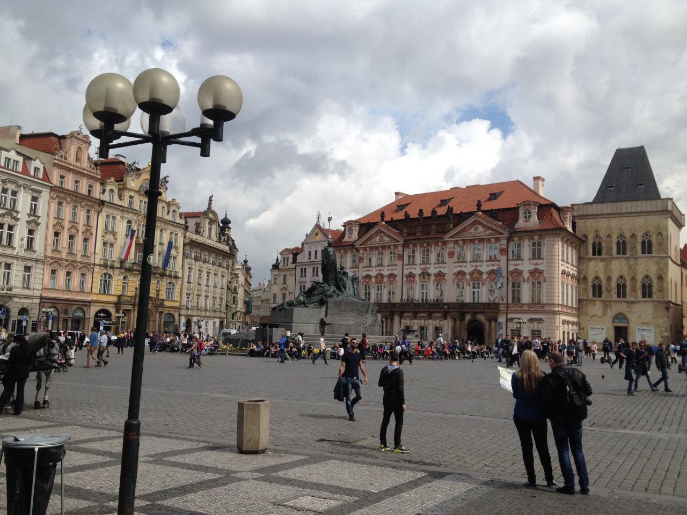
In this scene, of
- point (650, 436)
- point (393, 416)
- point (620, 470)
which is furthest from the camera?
point (393, 416)

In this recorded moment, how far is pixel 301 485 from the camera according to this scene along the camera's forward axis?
7387mm

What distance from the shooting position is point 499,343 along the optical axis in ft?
140

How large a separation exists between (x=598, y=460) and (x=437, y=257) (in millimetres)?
57697

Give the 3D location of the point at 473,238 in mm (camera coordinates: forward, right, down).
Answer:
(63969, 12813, -1884)

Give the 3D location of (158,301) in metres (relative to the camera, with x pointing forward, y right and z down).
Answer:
(67.81, -19.38, 4.64)

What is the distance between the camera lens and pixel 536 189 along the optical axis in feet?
223

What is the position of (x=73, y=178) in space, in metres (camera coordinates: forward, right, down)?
(56.12, -23.39, -6.87)

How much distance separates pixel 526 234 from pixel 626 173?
47.3ft

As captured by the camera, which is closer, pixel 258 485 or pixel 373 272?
pixel 258 485

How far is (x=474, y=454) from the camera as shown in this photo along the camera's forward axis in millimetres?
9578

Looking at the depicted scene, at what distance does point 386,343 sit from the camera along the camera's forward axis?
38.8 m

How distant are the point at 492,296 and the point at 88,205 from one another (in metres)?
38.3

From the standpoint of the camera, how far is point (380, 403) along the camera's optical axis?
615 inches

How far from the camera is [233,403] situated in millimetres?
14727

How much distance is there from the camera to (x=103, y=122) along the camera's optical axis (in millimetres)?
7031

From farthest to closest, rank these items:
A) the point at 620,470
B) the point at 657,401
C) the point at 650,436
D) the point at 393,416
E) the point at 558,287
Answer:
1. the point at 558,287
2. the point at 657,401
3. the point at 393,416
4. the point at 650,436
5. the point at 620,470

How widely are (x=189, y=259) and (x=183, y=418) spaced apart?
6476 centimetres

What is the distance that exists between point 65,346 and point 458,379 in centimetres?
1372

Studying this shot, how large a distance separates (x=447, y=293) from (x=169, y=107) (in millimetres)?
59892

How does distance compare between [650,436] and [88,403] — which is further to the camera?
[88,403]

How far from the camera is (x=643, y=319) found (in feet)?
200

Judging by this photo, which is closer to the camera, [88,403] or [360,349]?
[88,403]
